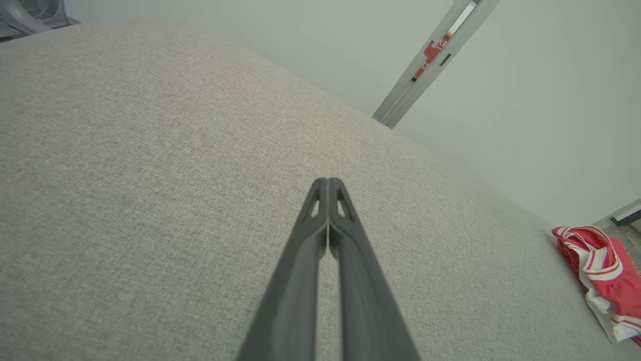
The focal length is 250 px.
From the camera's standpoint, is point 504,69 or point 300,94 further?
point 504,69

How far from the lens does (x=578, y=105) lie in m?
0.642

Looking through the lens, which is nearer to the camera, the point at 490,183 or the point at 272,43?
the point at 272,43

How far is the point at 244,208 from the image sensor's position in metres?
0.193

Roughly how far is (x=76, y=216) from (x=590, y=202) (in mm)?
1306

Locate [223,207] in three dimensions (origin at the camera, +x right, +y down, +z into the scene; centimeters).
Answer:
(-7.6, 2.7, 18.6)

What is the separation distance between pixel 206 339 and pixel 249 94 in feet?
0.825

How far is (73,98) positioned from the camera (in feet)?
0.620

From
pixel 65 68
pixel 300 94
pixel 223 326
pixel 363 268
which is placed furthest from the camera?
pixel 300 94

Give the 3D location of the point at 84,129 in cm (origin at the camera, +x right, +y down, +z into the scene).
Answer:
(-17.8, -3.1, 17.5)

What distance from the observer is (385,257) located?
0.740 feet

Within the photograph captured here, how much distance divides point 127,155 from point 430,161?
1.364ft

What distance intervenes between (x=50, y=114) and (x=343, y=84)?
0.646 meters

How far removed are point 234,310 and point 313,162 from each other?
157mm

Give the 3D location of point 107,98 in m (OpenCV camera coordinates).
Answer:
(-0.185, -0.063, 0.203)

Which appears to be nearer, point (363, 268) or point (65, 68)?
point (363, 268)

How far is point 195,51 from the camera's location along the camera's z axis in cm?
31.8

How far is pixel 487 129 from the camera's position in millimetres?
726

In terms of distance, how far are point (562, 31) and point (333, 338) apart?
0.813m

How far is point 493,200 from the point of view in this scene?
0.446 metres

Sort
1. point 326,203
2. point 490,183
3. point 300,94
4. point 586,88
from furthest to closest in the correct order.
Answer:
1. point 490,183
2. point 586,88
3. point 300,94
4. point 326,203

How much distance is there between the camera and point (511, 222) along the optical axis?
41.4 cm

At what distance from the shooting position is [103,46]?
24.9cm
